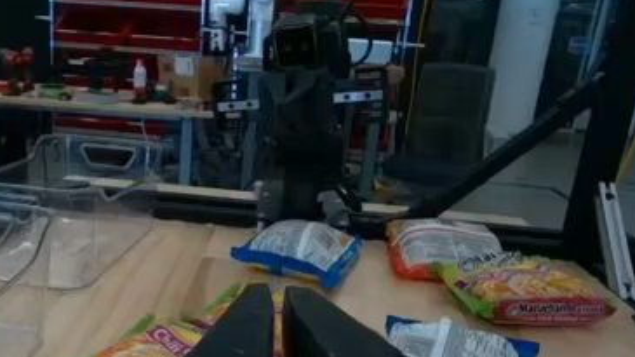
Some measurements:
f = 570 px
Operator: Looking at this photo, would you say point (200, 263) is nearer to the camera than point (401, 23)? Reply YES or NO.
Robot: YES
Operator: what is distance between point (447, 286) and point (401, 23)
(in metres)
Robot: 3.75 m
Operator: Where along the depth axis is point (447, 286), counting from the camera in metres?
Robot: 0.63 m
Operator: If I'm looking through this camera, how far away is point (127, 28) in metres?
Robot: 3.82 m
